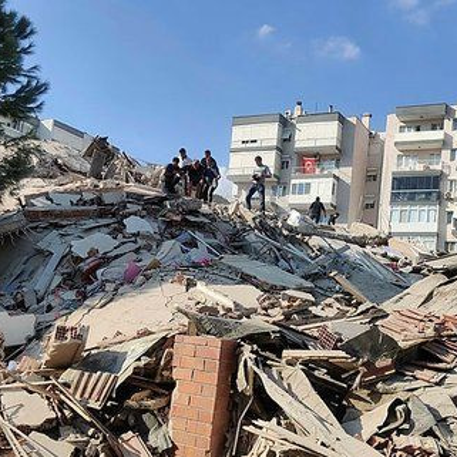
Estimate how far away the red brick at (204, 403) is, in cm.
488.3
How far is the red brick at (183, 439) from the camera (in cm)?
487.3
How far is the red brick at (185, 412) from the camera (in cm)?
491.4
